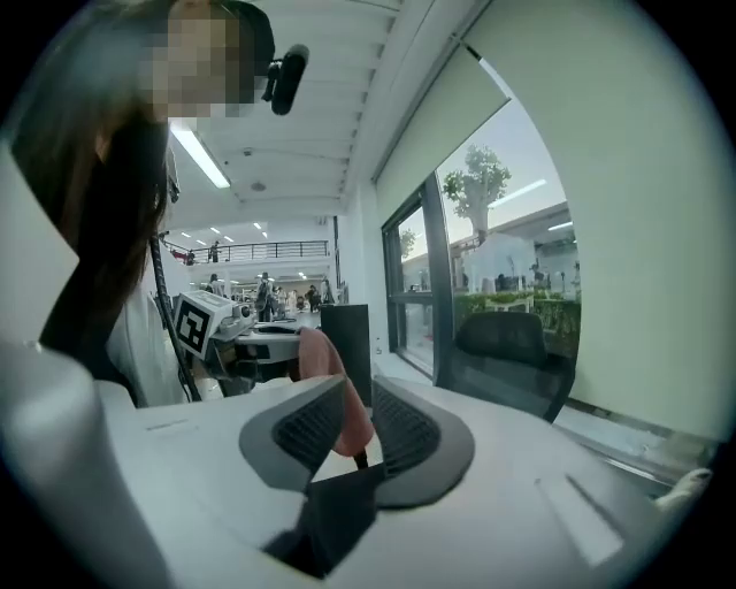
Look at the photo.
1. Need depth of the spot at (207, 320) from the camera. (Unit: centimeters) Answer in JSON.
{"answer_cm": 16.6}
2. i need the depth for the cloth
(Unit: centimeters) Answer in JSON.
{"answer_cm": 20.5}
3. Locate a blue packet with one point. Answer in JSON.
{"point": null}
